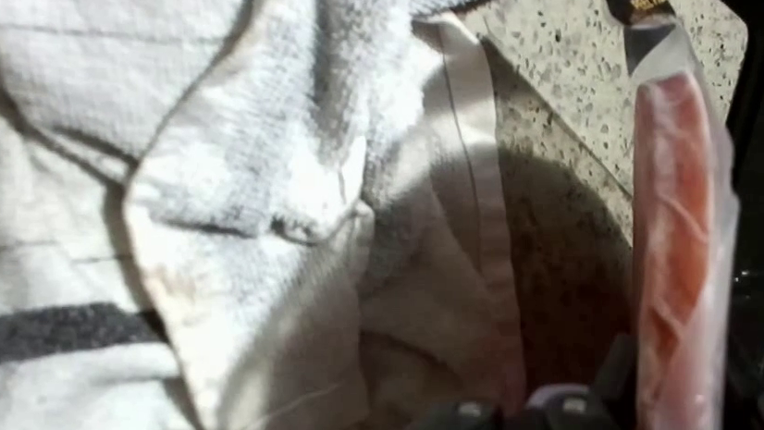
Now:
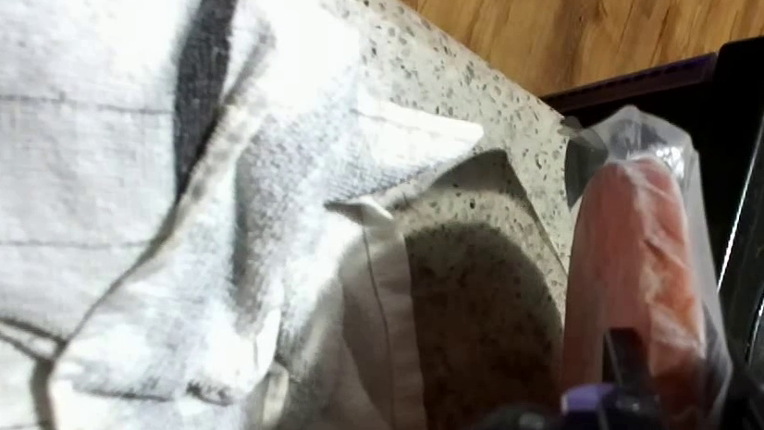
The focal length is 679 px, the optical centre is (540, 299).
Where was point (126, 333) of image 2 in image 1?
[203, 153]
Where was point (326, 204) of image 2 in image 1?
[410, 16]
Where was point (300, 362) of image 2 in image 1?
[386, 202]
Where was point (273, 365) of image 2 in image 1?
[358, 203]
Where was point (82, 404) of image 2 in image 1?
[161, 236]
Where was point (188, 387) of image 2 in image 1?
[272, 222]
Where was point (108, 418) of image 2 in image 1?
[190, 253]
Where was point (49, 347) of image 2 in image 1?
[120, 168]
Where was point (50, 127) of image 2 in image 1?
out of view
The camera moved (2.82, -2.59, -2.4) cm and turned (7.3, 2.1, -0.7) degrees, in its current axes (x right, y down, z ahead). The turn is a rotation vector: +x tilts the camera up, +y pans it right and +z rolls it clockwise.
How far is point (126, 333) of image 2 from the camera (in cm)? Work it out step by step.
In image 1: (203, 153)
Lens distortion: small
Corrected for the turn = (203, 153) rotated by (-7.3, -2.1, 0.7) degrees = (180, 235)
Parallax in y = 235 - 333 = -98 px
Pixels from centre = 235 - 299 = -64 px
Depth = (focal length * move down - pixels from centre * move ahead) / parallax = (679 * (-2.59) - (-64) * (-2.4)) / (-98) = (-1758.61 - 153.6) / (-98) = -1912.21 / (-98) = 19.5 cm
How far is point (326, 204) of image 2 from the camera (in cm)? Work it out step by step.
In image 1: (410, 16)
Lens distortion: small
Corrected for the turn = (410, 16) rotated by (-7.3, -2.1, 0.7) degrees = (393, 110)
Parallax in y = 110 - 204 = -94 px
Pixels from centre = 110 - 299 = -189 px
Depth = (focal length * move down - pixels from centre * move ahead) / parallax = (679 * (-2.59) - (-189) * (-2.4)) / (-94) = (-1758.61 - 453.6) / (-94) = -2212.21 / (-94) = 23.5 cm
